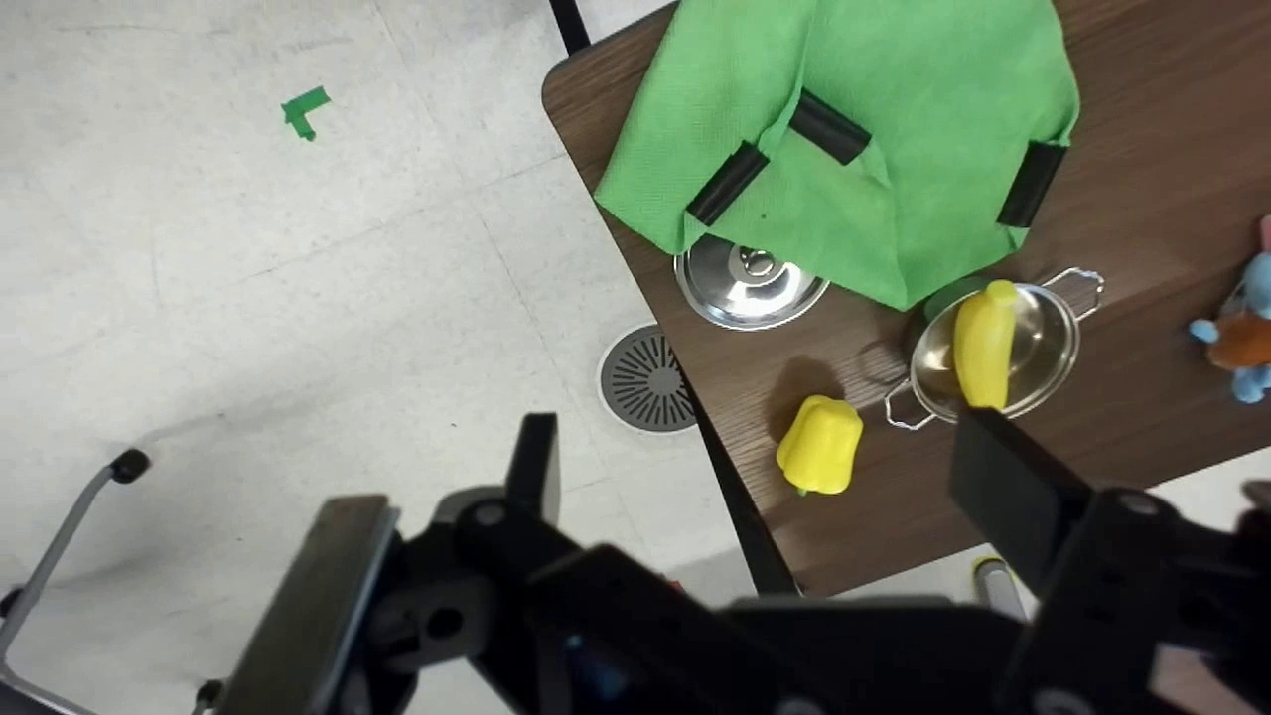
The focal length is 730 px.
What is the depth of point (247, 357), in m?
1.242
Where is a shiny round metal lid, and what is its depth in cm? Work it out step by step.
Location: (735, 302)
Endpoints: (674, 260), (802, 315)
Apparent size = sqrt((802 - 674)^2 + (315 - 260)^2) = 139 px
Actual size: about 9.0 cm
Depth = focal length * actual size / apparent size = 730 * 9.0 / 139 = 47.3 cm
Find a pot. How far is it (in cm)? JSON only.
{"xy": [1043, 342], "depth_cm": 46.9}
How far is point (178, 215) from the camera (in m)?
1.120
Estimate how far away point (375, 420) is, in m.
1.309
